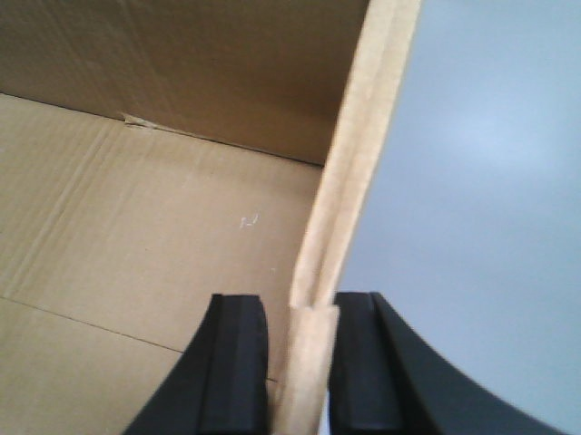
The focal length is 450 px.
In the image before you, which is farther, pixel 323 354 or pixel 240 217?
pixel 240 217

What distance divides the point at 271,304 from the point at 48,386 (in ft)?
0.48

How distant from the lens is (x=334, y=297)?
98mm

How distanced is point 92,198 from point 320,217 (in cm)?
27.2

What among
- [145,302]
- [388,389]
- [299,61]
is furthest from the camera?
[145,302]

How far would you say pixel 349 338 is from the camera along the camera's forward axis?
0.303 ft

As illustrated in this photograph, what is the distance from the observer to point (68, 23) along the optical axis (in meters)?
0.25

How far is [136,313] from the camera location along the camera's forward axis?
0.963 ft

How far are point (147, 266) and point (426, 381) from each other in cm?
25.9

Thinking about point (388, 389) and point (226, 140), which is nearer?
point (388, 389)

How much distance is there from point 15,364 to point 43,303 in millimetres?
40

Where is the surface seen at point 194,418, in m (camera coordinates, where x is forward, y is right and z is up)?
(0.071, -0.015, -0.034)

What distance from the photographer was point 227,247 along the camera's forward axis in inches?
12.00

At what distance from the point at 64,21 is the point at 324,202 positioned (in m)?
0.22

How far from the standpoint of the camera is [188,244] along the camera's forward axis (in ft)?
1.01

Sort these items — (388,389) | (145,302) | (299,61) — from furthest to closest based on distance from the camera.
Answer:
(145,302)
(299,61)
(388,389)

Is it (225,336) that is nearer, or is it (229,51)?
(225,336)

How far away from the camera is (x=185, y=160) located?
33.2cm

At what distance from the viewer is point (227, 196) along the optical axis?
32.0 centimetres

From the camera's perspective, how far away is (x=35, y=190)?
330 millimetres

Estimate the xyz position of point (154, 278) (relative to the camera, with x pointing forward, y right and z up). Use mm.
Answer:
(301, -91, -50)

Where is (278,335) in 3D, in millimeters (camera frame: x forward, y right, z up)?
(269, -8, -79)

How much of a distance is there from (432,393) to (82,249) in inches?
11.46
